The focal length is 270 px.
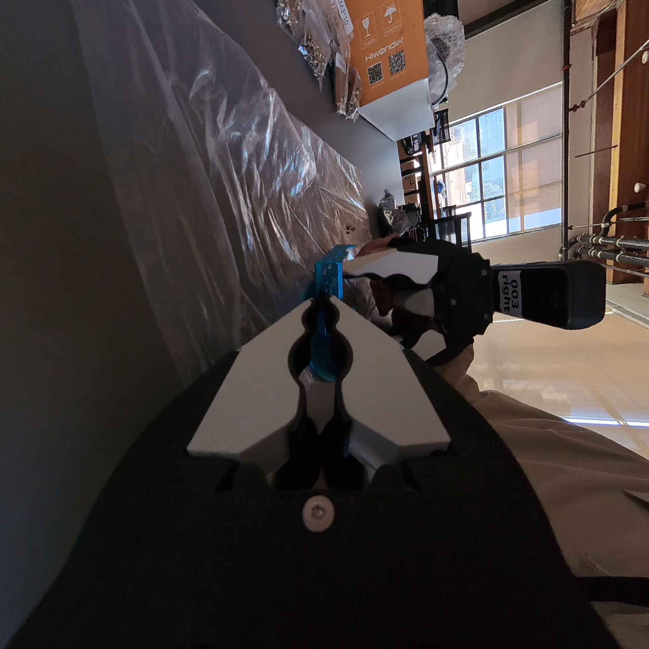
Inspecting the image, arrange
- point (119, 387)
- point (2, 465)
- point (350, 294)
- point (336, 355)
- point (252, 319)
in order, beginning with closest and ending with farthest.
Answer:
point (2, 465)
point (119, 387)
point (336, 355)
point (252, 319)
point (350, 294)

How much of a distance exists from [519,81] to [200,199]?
6.899 metres

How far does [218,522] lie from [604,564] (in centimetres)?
32.7

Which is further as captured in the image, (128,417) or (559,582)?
(128,417)

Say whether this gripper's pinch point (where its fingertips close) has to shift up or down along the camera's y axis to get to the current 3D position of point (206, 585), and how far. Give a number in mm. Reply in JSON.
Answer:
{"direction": "down", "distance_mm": 54}

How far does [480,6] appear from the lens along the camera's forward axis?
4269mm

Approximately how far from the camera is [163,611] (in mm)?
39

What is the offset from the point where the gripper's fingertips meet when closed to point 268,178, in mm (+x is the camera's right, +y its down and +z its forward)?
(-33, -72, 9)

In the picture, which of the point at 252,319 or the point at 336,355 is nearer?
the point at 336,355

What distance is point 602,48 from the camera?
4039mm

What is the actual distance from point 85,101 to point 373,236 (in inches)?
12.95

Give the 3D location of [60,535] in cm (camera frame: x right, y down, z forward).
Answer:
(-6.5, 5.2, 6.7)

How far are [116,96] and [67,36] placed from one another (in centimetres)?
1.5

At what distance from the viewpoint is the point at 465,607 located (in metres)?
0.040

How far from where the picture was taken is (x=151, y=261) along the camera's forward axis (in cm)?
9.4

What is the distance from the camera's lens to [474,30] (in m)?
4.403

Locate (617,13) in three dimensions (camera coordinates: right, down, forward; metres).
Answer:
(3.972, -4.210, 3.688)

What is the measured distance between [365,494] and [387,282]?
22.2 centimetres

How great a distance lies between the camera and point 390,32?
0.948 feet

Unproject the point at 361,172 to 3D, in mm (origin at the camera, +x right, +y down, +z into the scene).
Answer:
(48, -195, 348)

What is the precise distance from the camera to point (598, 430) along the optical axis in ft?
6.543

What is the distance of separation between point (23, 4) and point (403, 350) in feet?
0.462

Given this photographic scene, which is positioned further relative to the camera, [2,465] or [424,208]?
[424,208]

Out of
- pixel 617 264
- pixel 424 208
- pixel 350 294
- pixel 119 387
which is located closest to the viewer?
pixel 119 387

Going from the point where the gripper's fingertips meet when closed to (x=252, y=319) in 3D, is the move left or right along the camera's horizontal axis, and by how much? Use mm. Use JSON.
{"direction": "left", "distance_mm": 36}

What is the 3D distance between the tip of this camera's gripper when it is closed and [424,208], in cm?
251.4

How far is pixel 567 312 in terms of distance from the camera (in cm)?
17.4
